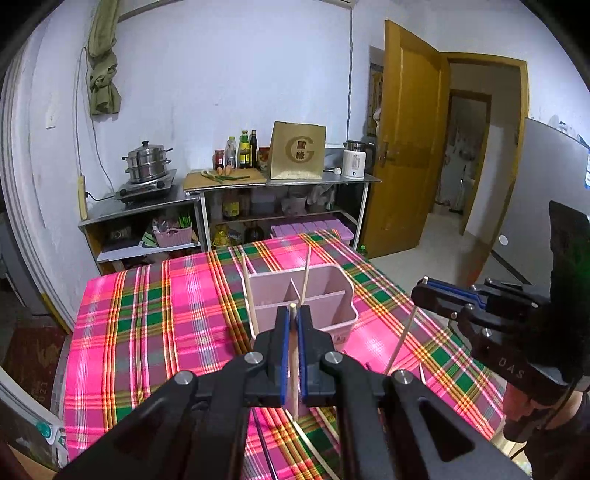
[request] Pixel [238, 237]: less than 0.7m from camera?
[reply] No.
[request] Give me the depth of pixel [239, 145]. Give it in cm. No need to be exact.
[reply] Its depth is about 138cm.
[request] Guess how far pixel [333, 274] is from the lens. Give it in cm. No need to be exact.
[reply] 35cm or so.
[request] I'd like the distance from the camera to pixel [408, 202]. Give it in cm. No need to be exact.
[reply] The camera is 171cm from pixel [408, 202].
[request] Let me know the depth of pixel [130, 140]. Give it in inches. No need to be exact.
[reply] It's roughly 42in from the lens.
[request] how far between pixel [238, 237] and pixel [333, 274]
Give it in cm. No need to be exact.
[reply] Somewhere around 137cm.
